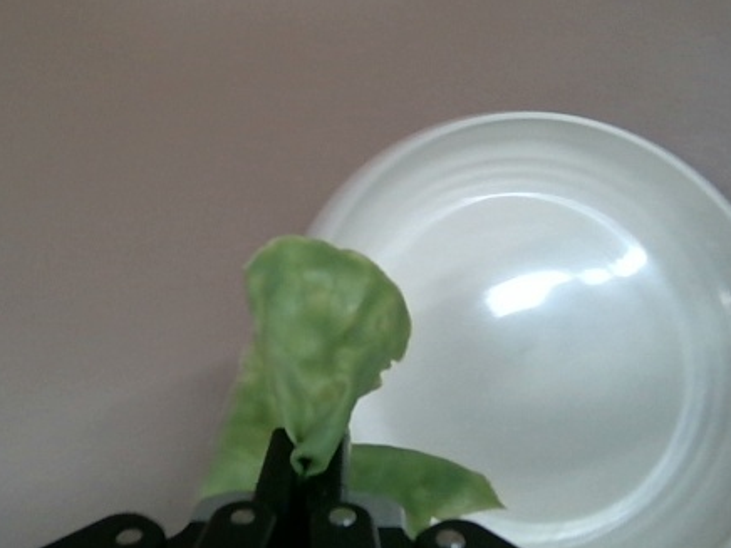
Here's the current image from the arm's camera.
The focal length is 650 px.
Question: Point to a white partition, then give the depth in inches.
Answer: Not in this picture

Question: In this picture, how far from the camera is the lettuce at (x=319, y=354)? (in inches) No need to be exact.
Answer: 5

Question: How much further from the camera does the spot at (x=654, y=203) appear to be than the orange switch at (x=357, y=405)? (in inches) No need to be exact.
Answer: Not in this picture

